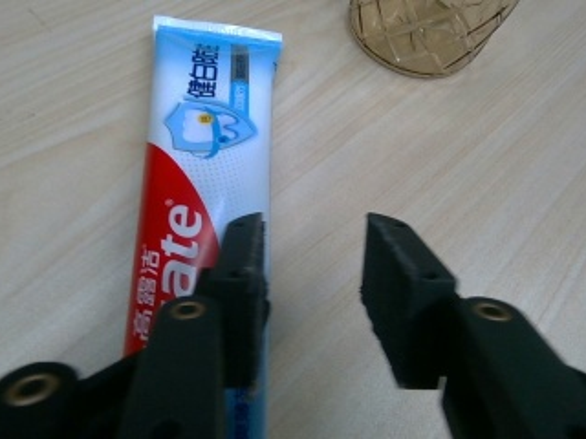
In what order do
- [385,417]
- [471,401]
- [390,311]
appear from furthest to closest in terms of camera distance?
[385,417] > [390,311] > [471,401]

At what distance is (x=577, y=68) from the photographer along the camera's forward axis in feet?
0.742

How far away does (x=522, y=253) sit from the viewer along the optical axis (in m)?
0.167

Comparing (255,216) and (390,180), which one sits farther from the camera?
(390,180)

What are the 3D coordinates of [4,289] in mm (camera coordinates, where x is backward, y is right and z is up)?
(-127, -95, -23)

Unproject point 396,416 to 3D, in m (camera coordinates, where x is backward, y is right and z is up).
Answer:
(-0.131, 0.034, -0.065)

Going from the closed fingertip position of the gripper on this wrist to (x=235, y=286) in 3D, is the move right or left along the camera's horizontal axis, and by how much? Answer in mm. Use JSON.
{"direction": "left", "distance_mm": 17}

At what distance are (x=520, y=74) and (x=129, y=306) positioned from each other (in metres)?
0.223

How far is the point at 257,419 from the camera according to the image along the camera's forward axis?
0.330 feet

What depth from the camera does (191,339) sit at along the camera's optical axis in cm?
6.3

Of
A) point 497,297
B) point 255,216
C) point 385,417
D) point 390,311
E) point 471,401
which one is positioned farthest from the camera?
point 497,297

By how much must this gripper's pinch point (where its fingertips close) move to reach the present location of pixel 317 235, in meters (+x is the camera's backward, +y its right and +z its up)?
(-0.041, 0.004, 0.002)

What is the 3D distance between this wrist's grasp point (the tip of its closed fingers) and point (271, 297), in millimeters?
37

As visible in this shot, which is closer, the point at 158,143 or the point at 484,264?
the point at 158,143

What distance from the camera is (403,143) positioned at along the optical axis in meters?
0.181

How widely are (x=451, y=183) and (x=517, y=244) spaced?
3.6 centimetres

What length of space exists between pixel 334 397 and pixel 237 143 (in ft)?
0.299

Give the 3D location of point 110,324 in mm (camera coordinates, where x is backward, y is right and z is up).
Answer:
(-128, -60, -35)

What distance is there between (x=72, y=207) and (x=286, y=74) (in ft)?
0.364

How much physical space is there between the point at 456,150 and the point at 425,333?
130mm

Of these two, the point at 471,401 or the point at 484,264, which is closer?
the point at 471,401

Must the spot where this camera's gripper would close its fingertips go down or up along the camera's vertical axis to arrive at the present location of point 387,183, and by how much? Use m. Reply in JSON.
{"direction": "up", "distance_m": 0.023}

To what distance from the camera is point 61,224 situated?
139 mm

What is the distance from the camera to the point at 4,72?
0.164m

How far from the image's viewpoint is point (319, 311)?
142mm

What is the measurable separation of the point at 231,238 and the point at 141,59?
12.9 centimetres

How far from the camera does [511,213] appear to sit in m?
0.174
